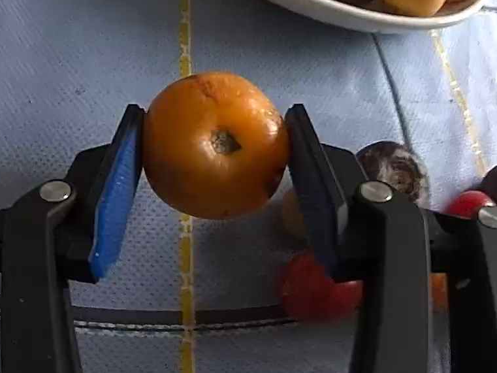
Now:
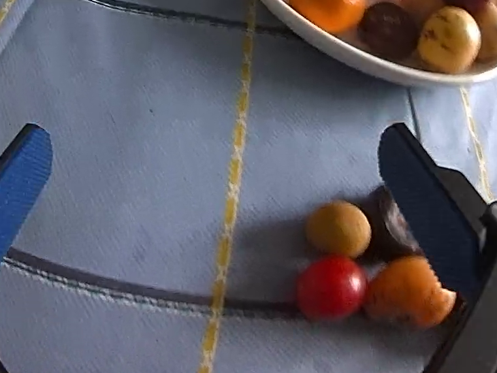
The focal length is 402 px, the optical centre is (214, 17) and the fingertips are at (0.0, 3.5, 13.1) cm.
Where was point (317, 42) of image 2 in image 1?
out of view
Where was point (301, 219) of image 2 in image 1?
[273, 204]
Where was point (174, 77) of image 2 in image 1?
[101, 48]
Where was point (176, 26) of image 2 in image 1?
out of view
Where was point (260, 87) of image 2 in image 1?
[204, 50]
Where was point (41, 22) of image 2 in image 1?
out of view
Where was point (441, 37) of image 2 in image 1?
out of view
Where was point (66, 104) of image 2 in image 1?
out of view
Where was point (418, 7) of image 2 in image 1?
out of view
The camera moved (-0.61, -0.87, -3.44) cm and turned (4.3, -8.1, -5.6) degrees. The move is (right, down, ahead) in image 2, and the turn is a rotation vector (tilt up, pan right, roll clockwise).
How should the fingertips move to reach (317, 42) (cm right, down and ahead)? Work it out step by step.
Match in image 1: out of view, so can't triangulate
Depth: about 21.5 cm
Right of the camera: about 5.7 cm
Down from the camera: about 1.4 cm
Offset = (right, down, depth) - fingertips = (5.7, 1.4, 21.5) - (0.0, 3.5, 13.1) = (5.7, -2.1, 8.4) cm
Between the fingers? no
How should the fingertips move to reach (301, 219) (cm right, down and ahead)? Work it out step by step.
Match in image 1: (273, 204)
Lens distortion: too large to triangulate
Depth: about 17.0 cm
Right of the camera: about 4.1 cm
Down from the camera: about 9.6 cm
Offset = (right, down, depth) - fingertips = (4.1, 9.6, 17.0) - (0.0, 3.5, 13.1) = (4.1, 6.1, 3.9) cm
Between the fingers? no
